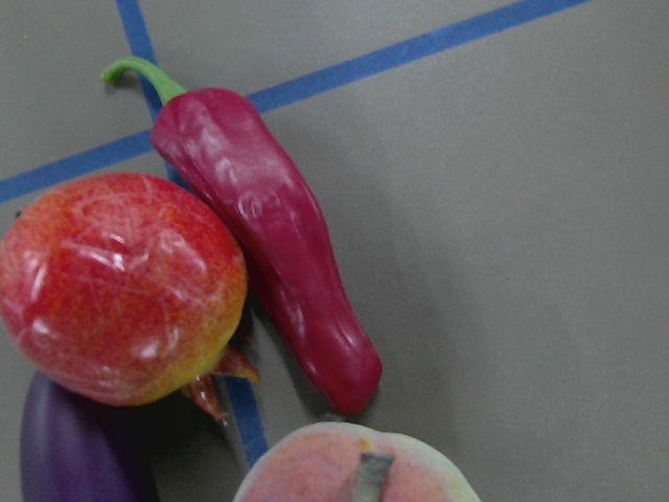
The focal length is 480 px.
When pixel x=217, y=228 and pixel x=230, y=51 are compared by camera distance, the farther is pixel x=230, y=51.
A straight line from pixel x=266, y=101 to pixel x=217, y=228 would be 7.4cm long.
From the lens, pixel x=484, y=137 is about 20.6cm away.
